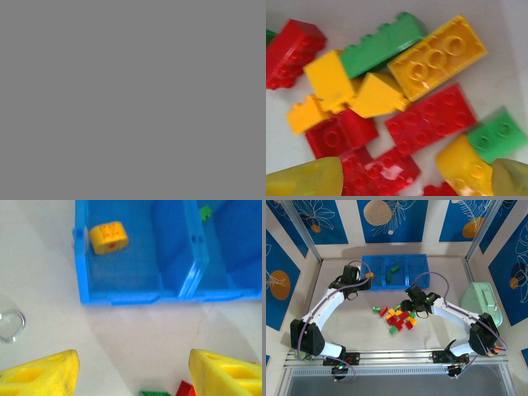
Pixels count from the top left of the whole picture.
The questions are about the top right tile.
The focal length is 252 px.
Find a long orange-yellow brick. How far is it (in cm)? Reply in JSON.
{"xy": [435, 57], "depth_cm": 17.8}
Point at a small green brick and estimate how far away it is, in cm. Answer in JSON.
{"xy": [497, 135], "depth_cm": 15.8}
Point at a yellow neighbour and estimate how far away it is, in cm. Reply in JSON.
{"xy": [470, 176], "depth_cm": 17.6}
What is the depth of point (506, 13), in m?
0.182
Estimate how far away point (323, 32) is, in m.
0.226
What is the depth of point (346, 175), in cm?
20.3
